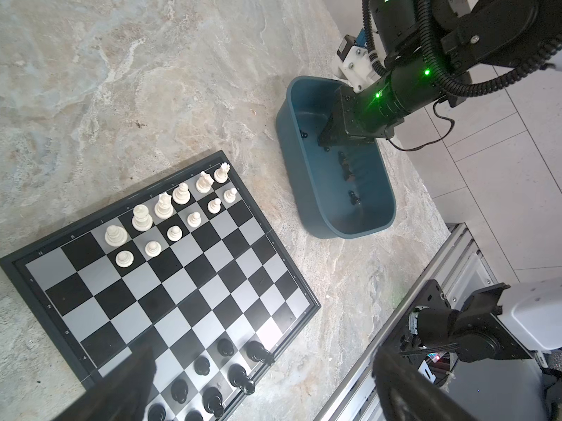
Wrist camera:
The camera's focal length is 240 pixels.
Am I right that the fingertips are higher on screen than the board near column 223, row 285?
No

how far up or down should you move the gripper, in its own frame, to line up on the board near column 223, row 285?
Down 10 centimetres

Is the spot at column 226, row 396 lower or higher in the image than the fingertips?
Lower

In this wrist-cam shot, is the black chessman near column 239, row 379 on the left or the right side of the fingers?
Left

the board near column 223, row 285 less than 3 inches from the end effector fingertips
No

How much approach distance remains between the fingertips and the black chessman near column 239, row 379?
10 centimetres

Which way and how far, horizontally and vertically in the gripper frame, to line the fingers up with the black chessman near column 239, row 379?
Left 2 centimetres; down 17 centimetres

